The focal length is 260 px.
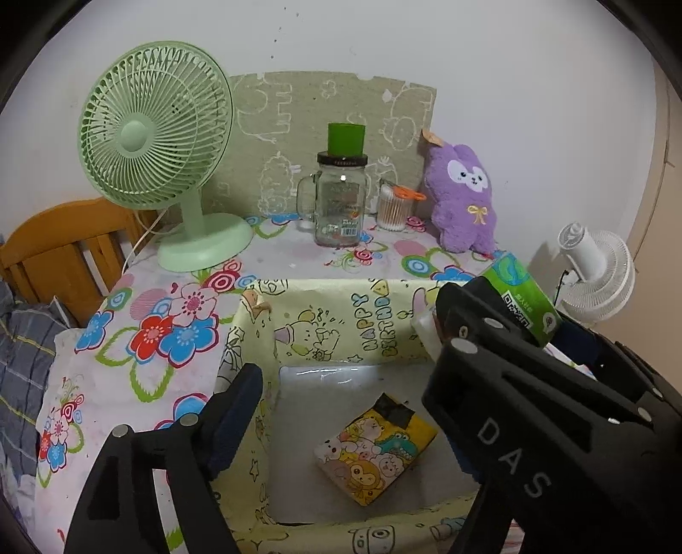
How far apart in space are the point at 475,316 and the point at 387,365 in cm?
14.0

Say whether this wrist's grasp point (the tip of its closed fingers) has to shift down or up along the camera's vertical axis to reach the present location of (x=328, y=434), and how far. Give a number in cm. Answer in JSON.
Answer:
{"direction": "down", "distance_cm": 6.7}

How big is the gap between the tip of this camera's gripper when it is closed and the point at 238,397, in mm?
58

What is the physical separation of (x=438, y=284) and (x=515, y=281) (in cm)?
6.4

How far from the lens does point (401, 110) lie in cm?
38.4

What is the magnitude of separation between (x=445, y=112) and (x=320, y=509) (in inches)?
23.59

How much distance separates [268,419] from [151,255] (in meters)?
0.375

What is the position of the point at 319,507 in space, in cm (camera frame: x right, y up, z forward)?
(-1.6, -14.1, 13.4)

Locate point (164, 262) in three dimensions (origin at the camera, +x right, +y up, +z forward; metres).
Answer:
(-0.277, 0.055, 0.335)

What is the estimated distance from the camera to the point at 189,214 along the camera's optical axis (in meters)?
0.339

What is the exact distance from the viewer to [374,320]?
0.613 ft

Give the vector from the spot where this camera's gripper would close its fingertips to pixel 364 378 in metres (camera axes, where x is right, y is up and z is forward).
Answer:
(0.017, -0.033, 0.083)

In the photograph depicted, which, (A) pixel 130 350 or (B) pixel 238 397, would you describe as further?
(A) pixel 130 350

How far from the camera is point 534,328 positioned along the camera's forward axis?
0.108 metres

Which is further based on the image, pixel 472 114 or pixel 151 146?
pixel 472 114

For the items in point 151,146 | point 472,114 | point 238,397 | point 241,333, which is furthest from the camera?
point 472,114

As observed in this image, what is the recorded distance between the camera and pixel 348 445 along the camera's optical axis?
15.1cm

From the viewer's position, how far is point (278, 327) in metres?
0.185

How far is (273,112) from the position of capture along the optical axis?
14.26 inches

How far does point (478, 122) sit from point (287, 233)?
1.478 ft

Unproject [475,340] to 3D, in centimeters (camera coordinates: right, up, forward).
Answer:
(4.3, -1.4, 7.7)

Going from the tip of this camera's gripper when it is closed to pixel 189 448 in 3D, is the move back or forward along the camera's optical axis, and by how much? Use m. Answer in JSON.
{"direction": "back", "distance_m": 0.071}

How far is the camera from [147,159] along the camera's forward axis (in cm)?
19.1

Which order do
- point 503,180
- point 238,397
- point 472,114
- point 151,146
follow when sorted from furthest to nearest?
1. point 503,180
2. point 472,114
3. point 151,146
4. point 238,397

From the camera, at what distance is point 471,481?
0.146 m

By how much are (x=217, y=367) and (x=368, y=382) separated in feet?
0.459

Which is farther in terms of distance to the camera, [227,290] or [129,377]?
[227,290]
